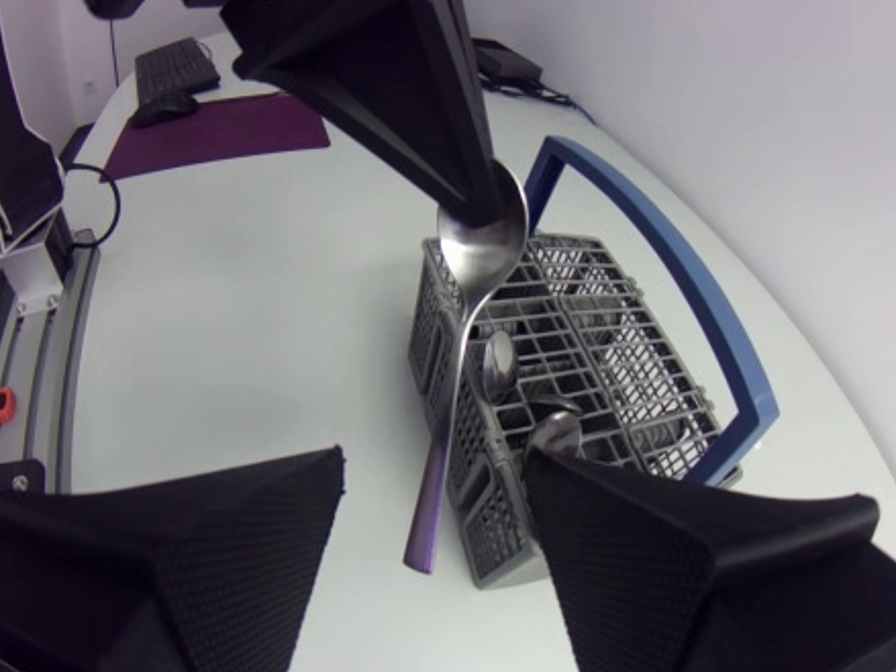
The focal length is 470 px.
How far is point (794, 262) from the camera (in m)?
0.55
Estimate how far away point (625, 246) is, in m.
0.58
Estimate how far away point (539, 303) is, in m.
0.29
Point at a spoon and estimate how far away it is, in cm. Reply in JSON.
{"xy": [496, 354], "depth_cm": 22.7}
